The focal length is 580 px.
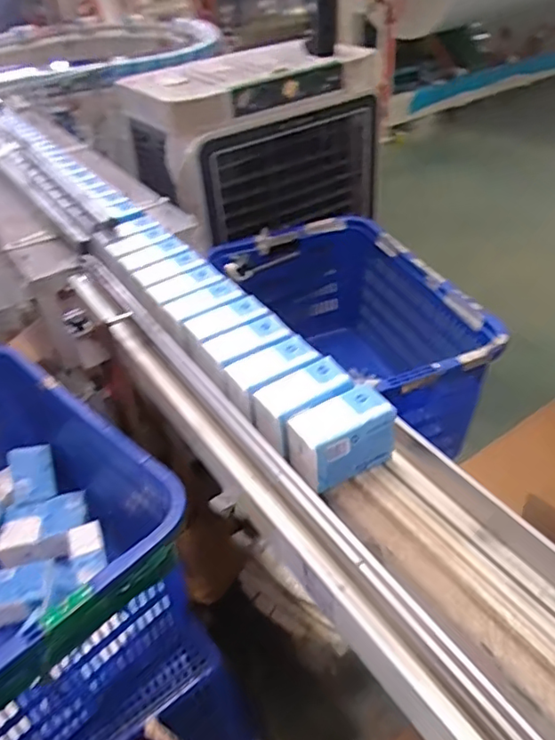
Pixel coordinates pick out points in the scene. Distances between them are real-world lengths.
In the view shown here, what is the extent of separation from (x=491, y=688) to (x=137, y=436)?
787 mm

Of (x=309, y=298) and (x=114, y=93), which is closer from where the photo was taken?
(x=309, y=298)

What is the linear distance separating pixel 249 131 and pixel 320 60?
336 millimetres

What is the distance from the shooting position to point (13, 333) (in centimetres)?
173.7

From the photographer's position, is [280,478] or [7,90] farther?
[7,90]

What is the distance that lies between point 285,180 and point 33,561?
117.8 cm

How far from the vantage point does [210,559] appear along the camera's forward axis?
3.712ft

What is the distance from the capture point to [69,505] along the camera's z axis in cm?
125.4

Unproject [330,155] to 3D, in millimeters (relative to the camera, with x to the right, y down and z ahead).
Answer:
(155, -629, 1695)

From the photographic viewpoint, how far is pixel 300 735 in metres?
1.31

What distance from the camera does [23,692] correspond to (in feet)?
2.62

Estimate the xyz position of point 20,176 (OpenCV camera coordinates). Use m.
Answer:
(-0.673, -0.505, 1.499)

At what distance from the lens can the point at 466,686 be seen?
1.785ft

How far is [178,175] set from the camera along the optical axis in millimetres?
1501

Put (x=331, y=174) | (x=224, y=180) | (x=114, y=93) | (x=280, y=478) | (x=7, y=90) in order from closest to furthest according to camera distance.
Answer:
1. (x=280, y=478)
2. (x=224, y=180)
3. (x=331, y=174)
4. (x=7, y=90)
5. (x=114, y=93)

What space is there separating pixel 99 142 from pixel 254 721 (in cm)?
236.8

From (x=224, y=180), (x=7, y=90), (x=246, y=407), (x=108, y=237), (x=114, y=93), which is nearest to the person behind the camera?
(x=246, y=407)

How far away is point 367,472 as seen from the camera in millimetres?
735

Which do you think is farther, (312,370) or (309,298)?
(309,298)

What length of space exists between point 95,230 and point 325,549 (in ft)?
2.68

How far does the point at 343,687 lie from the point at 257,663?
0.699ft

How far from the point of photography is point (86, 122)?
2501 millimetres

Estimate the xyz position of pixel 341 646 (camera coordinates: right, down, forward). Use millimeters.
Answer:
(135, 588, 1228)
